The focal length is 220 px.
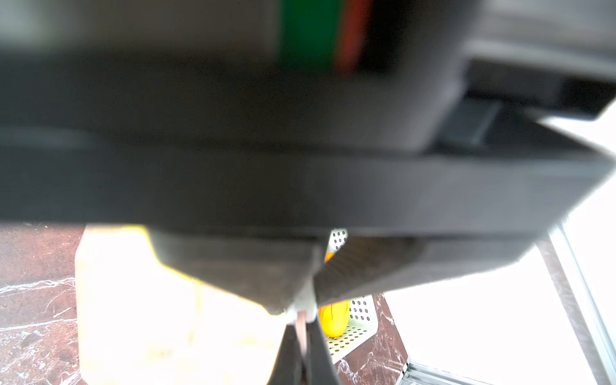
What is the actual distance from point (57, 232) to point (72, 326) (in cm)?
11.0

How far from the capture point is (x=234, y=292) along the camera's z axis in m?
0.054

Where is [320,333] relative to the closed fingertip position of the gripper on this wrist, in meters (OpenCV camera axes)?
(0.006, -0.004, -0.017)

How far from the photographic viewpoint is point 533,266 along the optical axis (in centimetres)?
42.2

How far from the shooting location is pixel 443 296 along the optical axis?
0.556 metres

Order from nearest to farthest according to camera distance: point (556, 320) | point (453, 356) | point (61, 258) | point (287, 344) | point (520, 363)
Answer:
point (287, 344)
point (61, 258)
point (556, 320)
point (520, 363)
point (453, 356)

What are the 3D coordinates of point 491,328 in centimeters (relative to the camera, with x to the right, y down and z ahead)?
(43.8, 28.9, 49.6)

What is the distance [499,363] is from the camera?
0.500 metres

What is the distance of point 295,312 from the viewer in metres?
0.084

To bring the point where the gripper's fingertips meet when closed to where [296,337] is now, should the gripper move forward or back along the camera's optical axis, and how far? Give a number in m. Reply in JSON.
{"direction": "back", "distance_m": 0.019}

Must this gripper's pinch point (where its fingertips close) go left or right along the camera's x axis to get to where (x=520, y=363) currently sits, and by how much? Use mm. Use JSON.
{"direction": "right", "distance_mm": 481}

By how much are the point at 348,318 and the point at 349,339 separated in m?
0.037

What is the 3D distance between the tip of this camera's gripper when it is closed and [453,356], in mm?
717

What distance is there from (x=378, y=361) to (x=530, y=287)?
0.365m

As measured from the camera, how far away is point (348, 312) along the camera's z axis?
45.8 cm

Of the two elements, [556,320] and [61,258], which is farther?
[556,320]

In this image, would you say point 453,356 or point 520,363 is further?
point 453,356

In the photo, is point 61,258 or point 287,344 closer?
point 287,344

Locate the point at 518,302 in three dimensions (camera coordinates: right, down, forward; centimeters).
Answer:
(45.4, 21.1, 45.0)

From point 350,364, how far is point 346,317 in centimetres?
13.3

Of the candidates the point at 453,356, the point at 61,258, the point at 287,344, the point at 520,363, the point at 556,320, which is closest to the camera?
the point at 287,344

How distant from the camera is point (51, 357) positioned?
24.7cm

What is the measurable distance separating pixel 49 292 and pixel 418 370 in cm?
83.5

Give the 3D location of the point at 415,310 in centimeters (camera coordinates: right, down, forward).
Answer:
(32.9, 31.4, 62.1)

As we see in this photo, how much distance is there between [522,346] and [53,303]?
818 mm

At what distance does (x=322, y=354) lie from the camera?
0.068 m

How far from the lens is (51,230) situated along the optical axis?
274 mm
